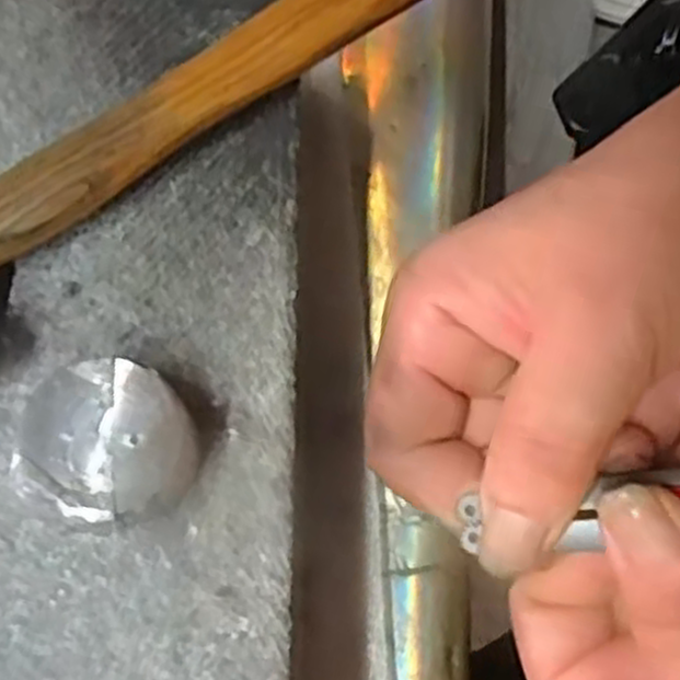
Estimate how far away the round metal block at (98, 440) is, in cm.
18.7
